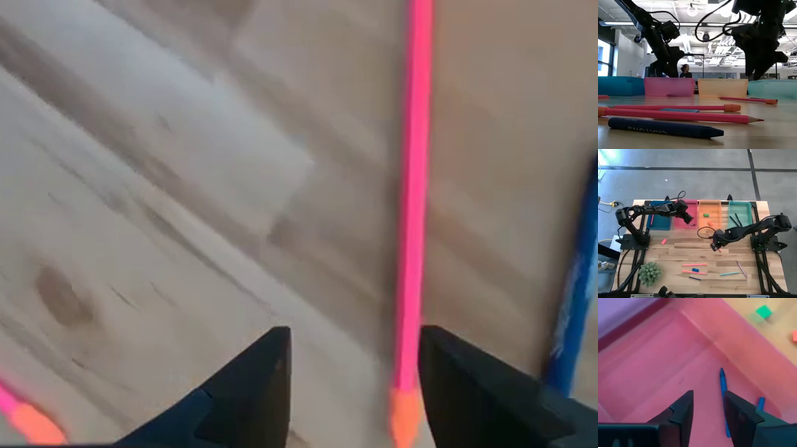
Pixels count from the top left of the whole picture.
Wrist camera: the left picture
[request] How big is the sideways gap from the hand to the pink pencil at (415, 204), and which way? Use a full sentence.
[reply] The side offset from the fingertips to the pink pencil at (415, 204) works out to 0.9 inches to the right.
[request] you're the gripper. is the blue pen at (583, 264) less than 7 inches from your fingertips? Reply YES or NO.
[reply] YES.
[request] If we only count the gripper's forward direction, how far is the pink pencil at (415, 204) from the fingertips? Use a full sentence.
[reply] The pink pencil at (415, 204) lies ahead of the gripper tips, along the gripper axis, by 2.4 inches.
